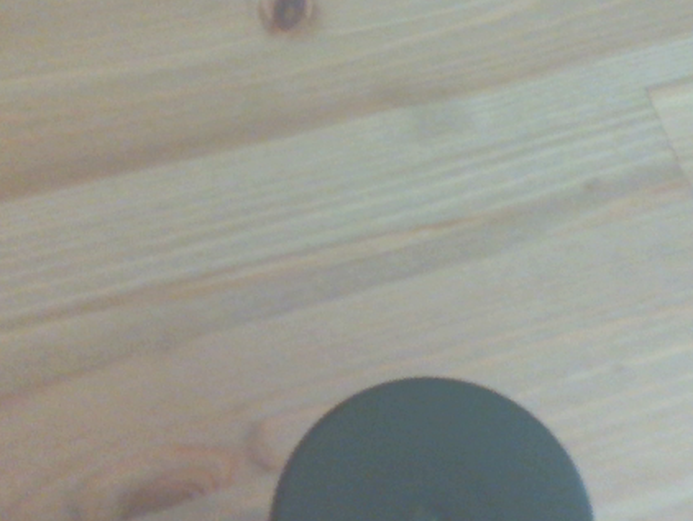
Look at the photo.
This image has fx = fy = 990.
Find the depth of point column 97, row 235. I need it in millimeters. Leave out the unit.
328
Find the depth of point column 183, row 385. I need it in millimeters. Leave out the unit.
317
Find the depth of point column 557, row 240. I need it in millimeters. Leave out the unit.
351
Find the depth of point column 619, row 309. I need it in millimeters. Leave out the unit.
345
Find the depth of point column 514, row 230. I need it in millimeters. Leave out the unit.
350
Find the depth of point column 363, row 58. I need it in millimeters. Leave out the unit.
364
